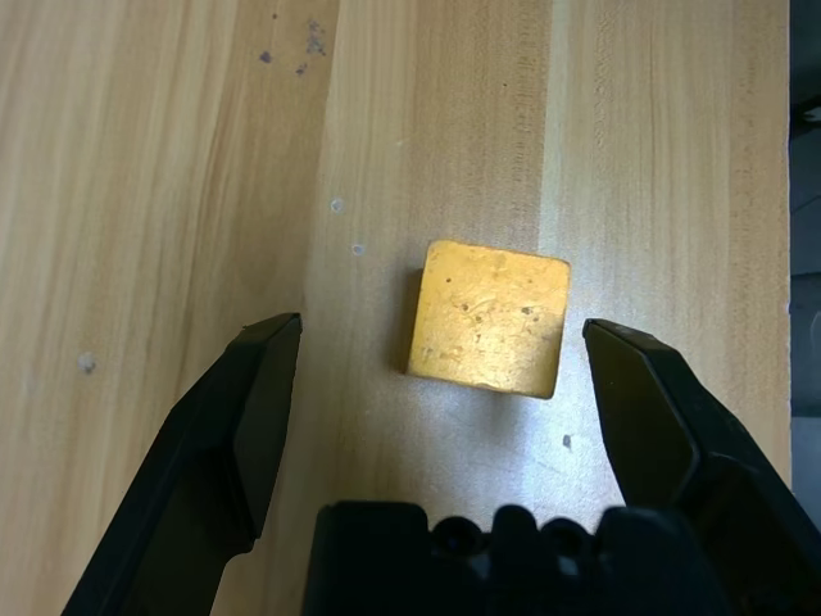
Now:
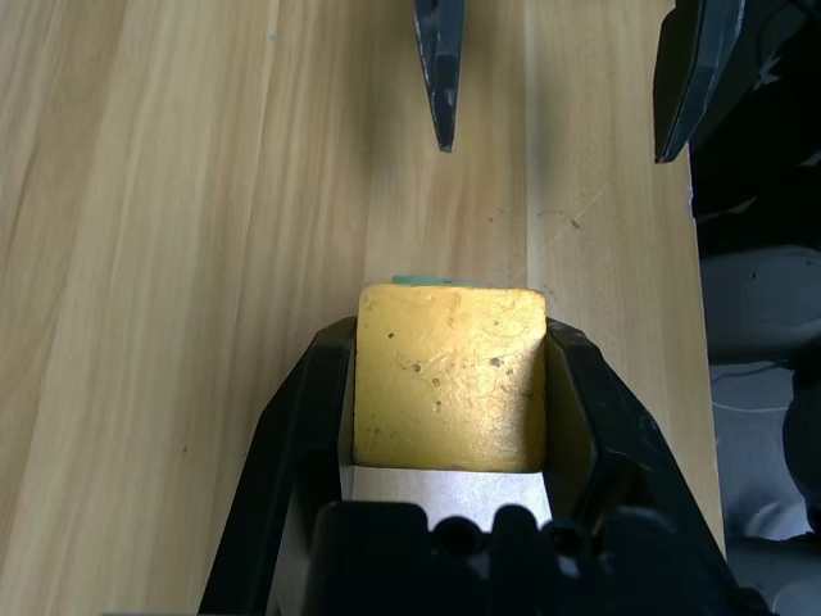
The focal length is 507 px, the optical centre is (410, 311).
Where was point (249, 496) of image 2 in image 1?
on the gripper
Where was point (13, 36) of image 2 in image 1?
out of view
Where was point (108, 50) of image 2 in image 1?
out of view
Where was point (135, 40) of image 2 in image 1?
out of view
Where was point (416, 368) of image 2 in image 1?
moved
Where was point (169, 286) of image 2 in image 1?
out of view
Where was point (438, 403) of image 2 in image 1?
moved
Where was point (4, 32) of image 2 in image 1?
out of view
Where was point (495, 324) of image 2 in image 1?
moved
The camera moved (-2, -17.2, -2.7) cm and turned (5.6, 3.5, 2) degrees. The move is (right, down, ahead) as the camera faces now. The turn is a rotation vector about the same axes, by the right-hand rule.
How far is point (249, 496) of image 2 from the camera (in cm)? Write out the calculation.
In image 1: it moves with the camera, so can't triangulate
Depth by eye ≈ 7.2 cm
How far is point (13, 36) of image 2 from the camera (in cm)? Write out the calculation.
In image 1: out of view, so can't triangulate
Depth by eye ≈ 26.5 cm
